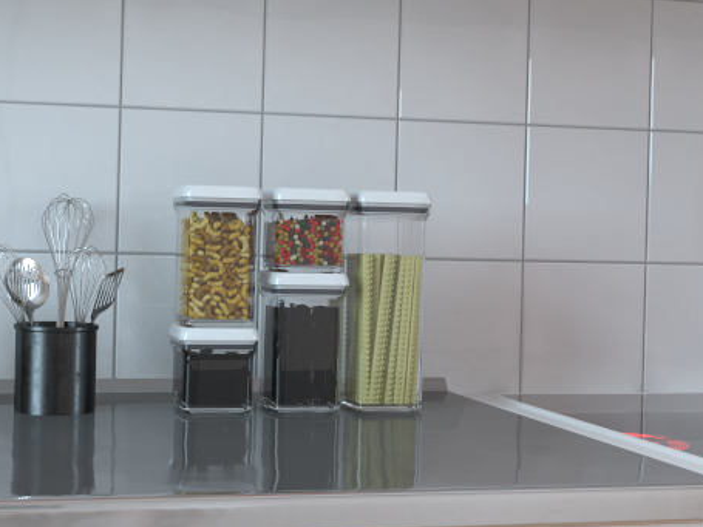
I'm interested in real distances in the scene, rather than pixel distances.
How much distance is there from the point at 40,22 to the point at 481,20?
59 cm

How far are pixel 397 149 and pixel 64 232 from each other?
46cm

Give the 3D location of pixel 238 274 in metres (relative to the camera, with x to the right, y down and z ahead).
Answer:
(-0.13, 0.01, 1.56)

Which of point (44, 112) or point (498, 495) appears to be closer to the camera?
point (498, 495)

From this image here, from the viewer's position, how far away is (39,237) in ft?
5.57

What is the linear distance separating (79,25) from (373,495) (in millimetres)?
836

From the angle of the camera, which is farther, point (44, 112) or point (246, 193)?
point (44, 112)

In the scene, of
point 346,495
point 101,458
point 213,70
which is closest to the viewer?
point 346,495

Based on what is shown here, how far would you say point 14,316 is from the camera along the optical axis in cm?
153

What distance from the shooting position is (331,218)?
1597mm

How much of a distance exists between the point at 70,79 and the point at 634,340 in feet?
2.83

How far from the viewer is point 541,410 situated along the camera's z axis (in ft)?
5.55

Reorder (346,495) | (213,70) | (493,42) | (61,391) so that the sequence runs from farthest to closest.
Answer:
(493,42) > (213,70) > (61,391) > (346,495)

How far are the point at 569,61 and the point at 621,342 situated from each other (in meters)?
0.40

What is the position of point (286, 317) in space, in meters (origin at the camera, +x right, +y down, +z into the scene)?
(-0.08, 0.06, 1.58)

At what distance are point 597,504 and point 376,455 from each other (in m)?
0.22

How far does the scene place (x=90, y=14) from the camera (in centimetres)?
171

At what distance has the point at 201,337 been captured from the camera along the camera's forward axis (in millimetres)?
1548

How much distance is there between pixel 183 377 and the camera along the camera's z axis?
1.56 m

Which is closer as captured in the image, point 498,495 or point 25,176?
point 498,495

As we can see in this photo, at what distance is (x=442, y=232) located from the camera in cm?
186

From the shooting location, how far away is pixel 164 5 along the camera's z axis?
68.4 inches

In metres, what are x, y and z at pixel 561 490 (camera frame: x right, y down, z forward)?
(0.18, 0.19, 1.19)
